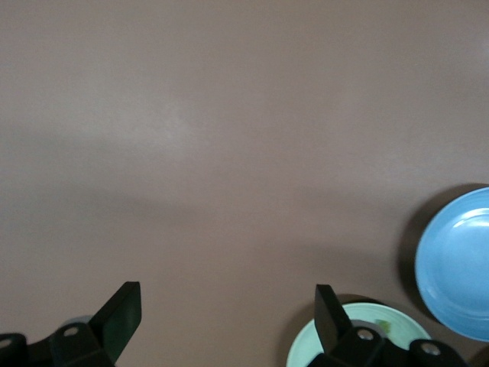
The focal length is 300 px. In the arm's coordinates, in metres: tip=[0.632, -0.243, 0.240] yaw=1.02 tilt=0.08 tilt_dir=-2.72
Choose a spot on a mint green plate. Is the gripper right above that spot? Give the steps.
Mint green plate: pixel (401, 329)
Where the gripper would land: (250, 223)
Gap right in the picture: about 0.199 m
Gap up in the picture: about -0.143 m
Picture right, in the arm's axes = (cos(yaw), sin(yaw)) = (cos(1.02), sin(1.02)) = (0.523, 0.852)
Picture up, in the arm's axes = (-sin(yaw), cos(yaw)) = (-0.852, 0.523)
Move = gap right * picture right + gap up * picture up = 0.199 * (0.523, 0.852) + (-0.143) * (-0.852, 0.523) = (0.226, 0.095) m
New position = tip + move = (0.632, -0.243) + (0.226, 0.095) = (0.858, -0.148) m
Distance to move = sqrt(0.226^2 + 0.095^2) = 0.245 m
Lined up (within 0.02 m)? 0.245 >= 0.02, so no
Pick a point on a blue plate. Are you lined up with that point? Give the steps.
Blue plate: pixel (452, 255)
Where the gripper would land: (250, 223)
Gap right in the picture: about 0.264 m
Gap up in the picture: about -0.043 m
Picture right, in the arm's axes = (cos(yaw), sin(yaw)) = (cos(1.02), sin(1.02)) = (0.523, 0.852)
Picture up, in the arm's axes = (-sin(yaw), cos(yaw)) = (-0.852, 0.523)
Move = gap right * picture right + gap up * picture up = 0.264 * (0.523, 0.852) + (-0.043) * (-0.852, 0.523) = (0.175, 0.202) m
New position = tip + move = (0.632, -0.243) + (0.175, 0.202) = (0.807, -0.041) m
Distance to move = sqrt(0.175^2 + 0.202^2) = 0.267 m
Lined up (within 0.02 m)? 0.267 >= 0.02, so no
